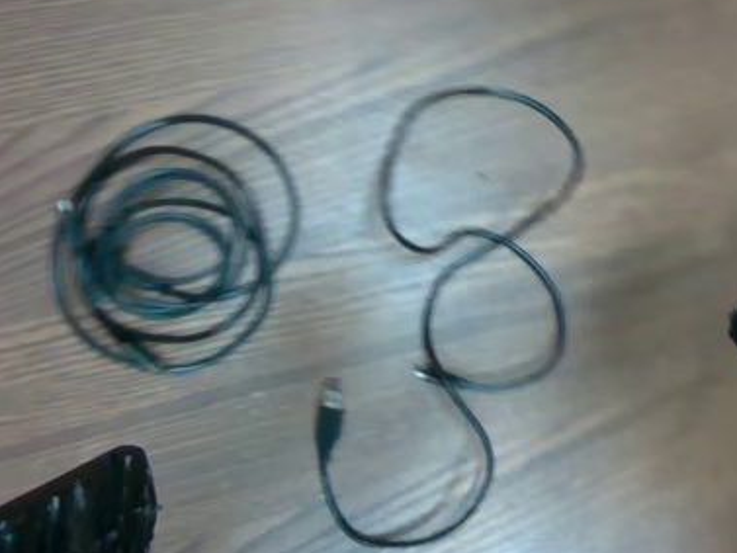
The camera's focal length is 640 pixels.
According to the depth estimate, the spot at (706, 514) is 44.8 centimetres from the camera.
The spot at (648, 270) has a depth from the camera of 44.9 centimetres.
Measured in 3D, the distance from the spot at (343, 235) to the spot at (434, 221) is 6.4 centimetres.
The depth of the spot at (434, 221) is 44.6 centimetres.
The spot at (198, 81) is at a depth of 44.4 centimetres.
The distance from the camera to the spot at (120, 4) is 44.3 centimetres.
